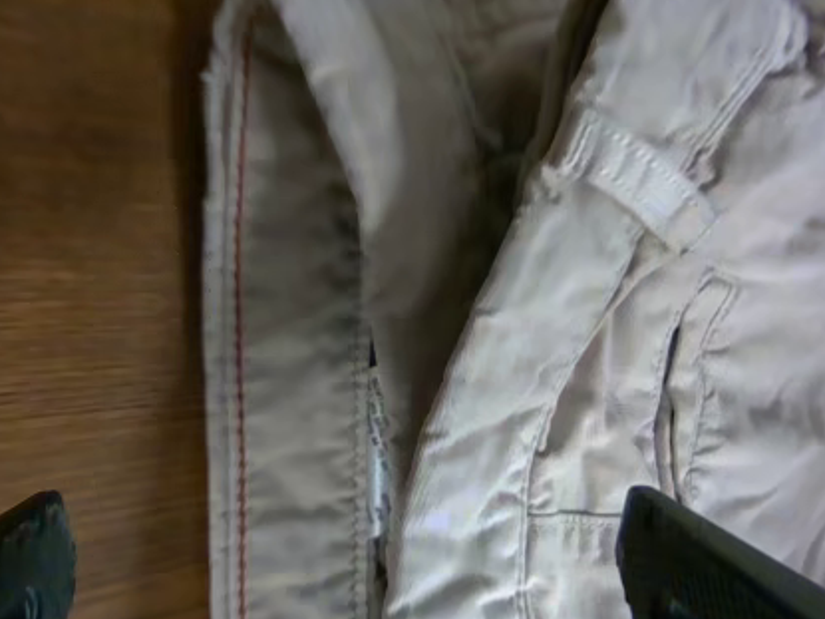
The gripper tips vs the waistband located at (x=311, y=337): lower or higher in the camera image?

The gripper tips are lower in the camera image.

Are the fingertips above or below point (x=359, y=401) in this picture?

The fingertips appear below point (x=359, y=401) in the picture.

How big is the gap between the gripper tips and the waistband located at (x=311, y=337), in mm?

63 millimeters from the fingertips.

